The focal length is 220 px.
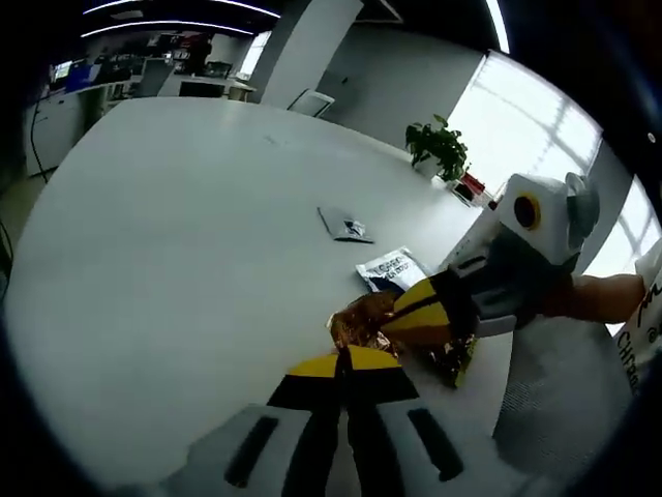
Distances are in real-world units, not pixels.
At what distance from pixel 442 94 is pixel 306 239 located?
9.445ft

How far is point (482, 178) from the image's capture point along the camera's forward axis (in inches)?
78.31

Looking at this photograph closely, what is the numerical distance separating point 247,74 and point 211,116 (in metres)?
5.18

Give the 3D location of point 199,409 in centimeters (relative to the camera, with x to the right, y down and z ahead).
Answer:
(-7.1, 8.4, 7.3)

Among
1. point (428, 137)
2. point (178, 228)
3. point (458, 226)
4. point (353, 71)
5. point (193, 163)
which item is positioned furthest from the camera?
point (353, 71)

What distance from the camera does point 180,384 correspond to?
7.7cm

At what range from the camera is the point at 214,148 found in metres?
0.29

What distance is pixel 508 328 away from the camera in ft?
0.36

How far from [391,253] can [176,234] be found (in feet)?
0.78

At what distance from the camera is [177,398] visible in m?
0.07

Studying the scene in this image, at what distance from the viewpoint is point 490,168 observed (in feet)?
6.20

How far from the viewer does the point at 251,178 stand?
10.48 inches

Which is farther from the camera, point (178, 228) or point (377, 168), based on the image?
point (377, 168)

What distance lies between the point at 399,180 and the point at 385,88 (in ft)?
8.85

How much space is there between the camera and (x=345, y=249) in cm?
23.6

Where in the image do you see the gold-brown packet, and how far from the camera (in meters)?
(364,322), 0.141 meters

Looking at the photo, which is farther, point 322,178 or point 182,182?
point 322,178

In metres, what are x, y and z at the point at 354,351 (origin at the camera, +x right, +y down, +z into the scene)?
(0.009, 0.049, 0.095)
